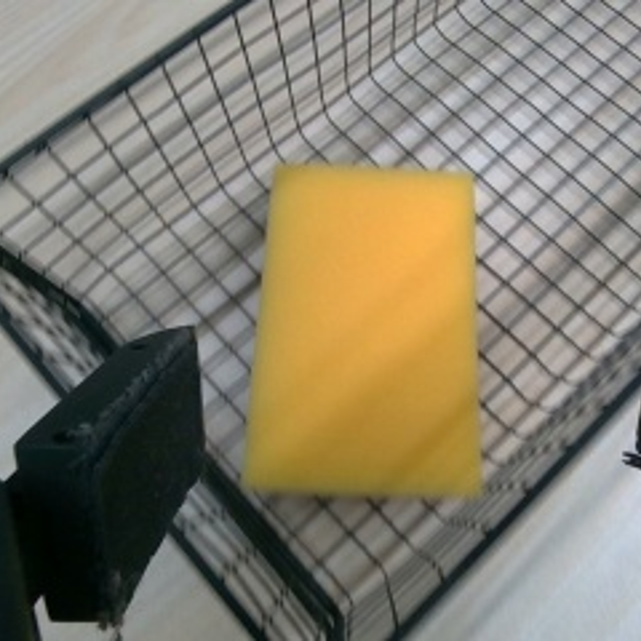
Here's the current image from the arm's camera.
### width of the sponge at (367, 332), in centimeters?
about 6.8 centimeters

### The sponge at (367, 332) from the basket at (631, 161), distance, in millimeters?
about 137 millimeters

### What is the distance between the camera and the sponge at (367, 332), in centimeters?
about 17.8 centimeters

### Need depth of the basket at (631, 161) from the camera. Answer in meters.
about 0.233 meters

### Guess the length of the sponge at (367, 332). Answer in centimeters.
about 10.6 centimeters

